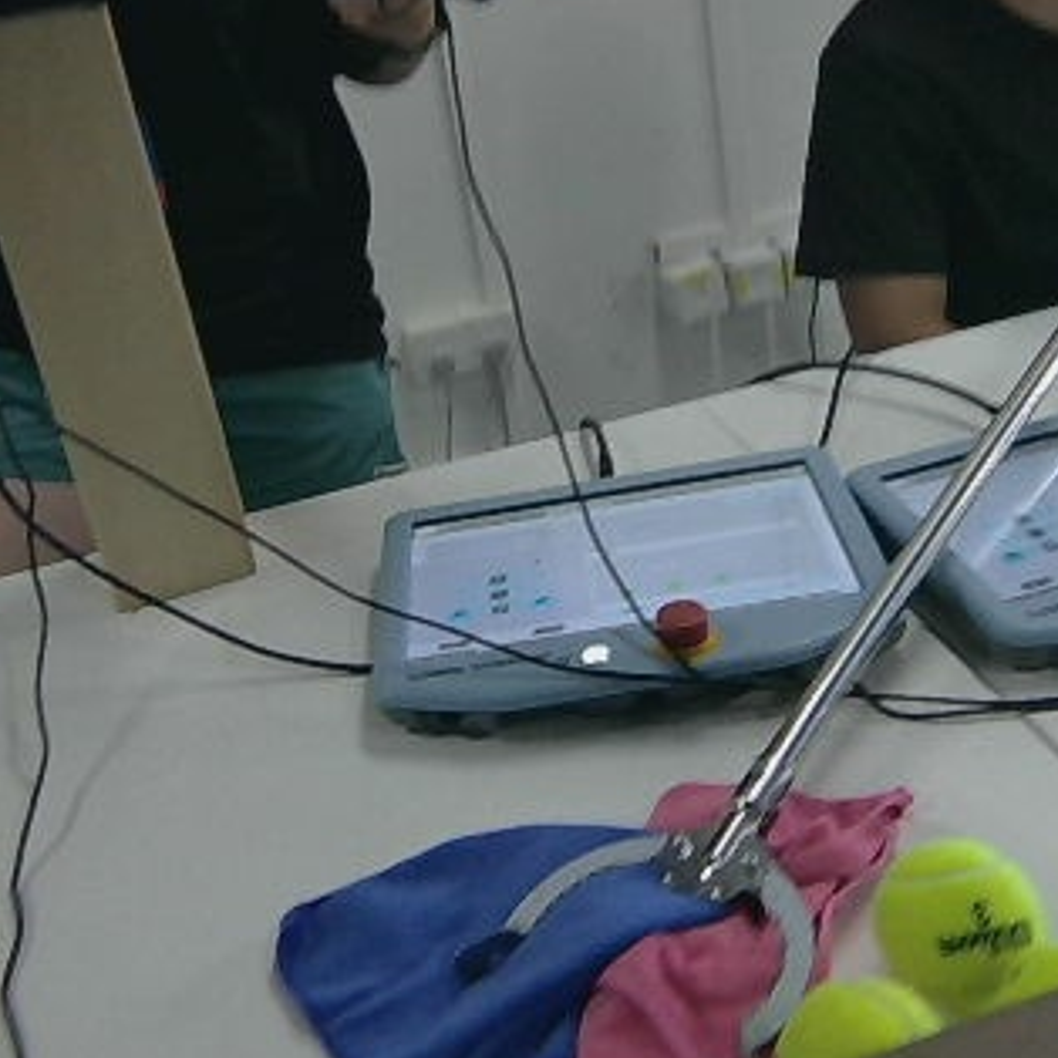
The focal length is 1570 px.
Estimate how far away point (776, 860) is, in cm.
69.7
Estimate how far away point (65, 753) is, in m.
0.88
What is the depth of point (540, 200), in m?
2.60
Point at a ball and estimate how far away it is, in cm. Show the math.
Location: (854, 1019)
Opposite edges: (777, 1045), (917, 996)
Size in pixels = sqrt((917 - 777)^2 + (1045 - 996)^2) = 148 px
True size: about 5.6 cm
Depth = focal length * true size / size in pixels = 1570 * 5.6 / 148 = 59.4 cm
